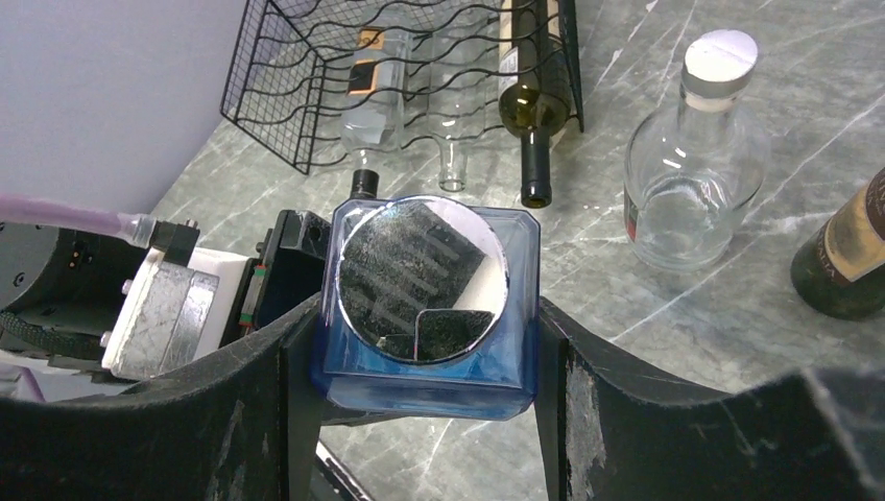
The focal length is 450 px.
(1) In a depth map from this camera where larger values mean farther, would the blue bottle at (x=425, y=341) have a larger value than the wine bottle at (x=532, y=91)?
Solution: no
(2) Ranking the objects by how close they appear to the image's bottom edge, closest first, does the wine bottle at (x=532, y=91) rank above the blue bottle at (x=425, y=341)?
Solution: no
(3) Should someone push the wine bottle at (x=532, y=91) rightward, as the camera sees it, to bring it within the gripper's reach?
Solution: no
